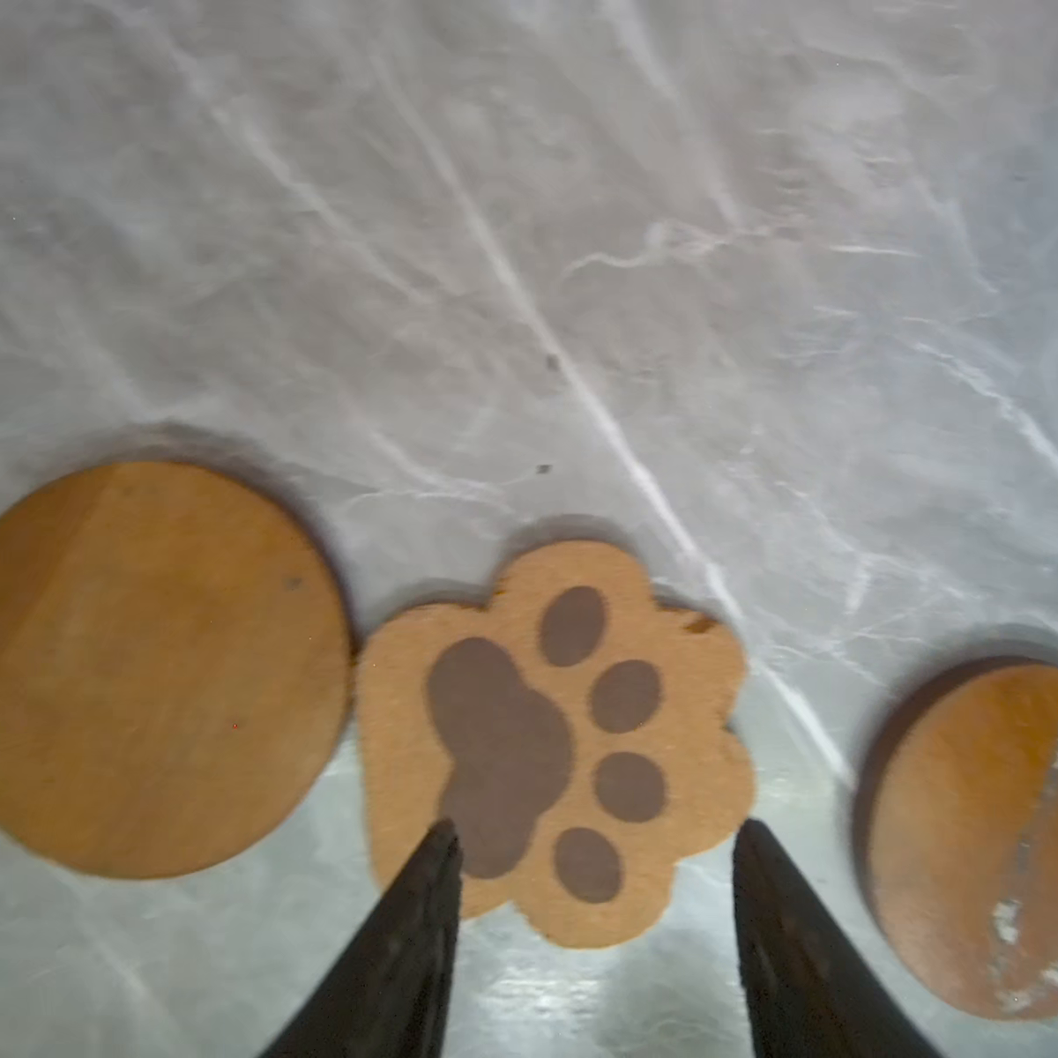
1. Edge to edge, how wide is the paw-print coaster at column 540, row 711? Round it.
4 inches
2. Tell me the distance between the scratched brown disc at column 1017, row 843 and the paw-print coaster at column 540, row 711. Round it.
6 inches
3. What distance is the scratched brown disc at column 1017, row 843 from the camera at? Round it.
8 inches
